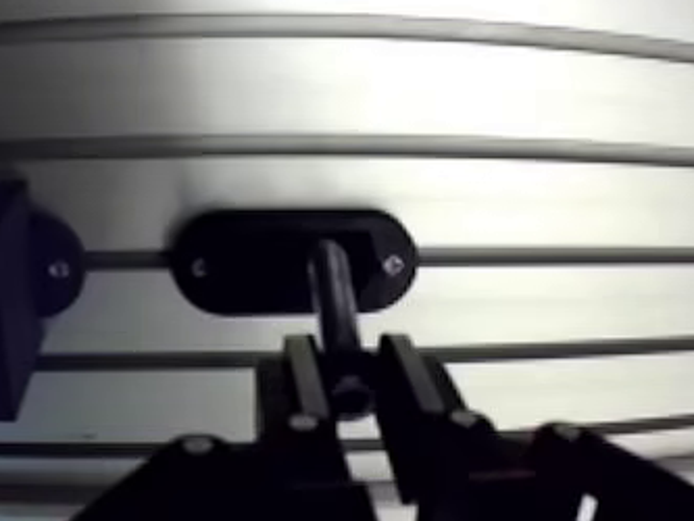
The straight-line distance between the spot at pixel <7, 365> and the bright screw near <390, 269> is 16.2 cm.
Depth-wise, the bright screw near <390, 269> exceeds the bolt near <332, 296> by 14.9 cm.
A string stretched from the bolt near <332, 296> to the spot at pixel <69, 369> would measure 20.4 cm.
